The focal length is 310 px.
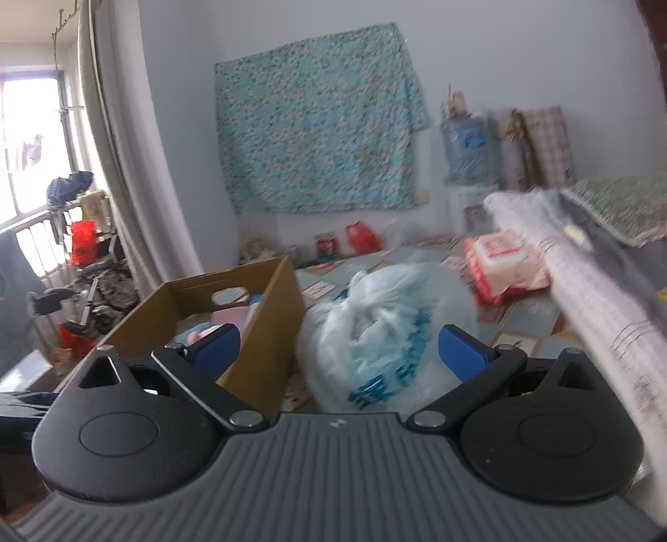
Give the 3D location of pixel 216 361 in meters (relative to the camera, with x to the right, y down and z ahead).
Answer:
(-0.045, 0.036, 0.101)

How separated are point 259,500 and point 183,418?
27 mm

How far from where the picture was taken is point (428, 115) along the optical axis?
167.1cm

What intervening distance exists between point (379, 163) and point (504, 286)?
4.905 ft

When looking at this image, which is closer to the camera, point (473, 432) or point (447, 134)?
point (473, 432)

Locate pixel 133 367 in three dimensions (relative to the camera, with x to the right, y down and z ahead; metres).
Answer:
(-0.061, 0.032, 0.073)

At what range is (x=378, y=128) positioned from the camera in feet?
5.69

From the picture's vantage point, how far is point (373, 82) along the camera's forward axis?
1.63 metres

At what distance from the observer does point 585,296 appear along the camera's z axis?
0.33 meters

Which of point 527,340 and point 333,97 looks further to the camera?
point 333,97

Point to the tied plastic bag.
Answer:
(388, 329)

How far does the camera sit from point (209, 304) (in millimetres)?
527

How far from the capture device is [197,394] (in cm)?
6.4

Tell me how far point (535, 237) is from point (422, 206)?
1.37 m

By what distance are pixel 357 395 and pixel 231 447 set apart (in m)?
0.25

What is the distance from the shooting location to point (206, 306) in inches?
20.85

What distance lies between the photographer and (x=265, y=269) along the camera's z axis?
0.54 meters

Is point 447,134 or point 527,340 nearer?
point 527,340
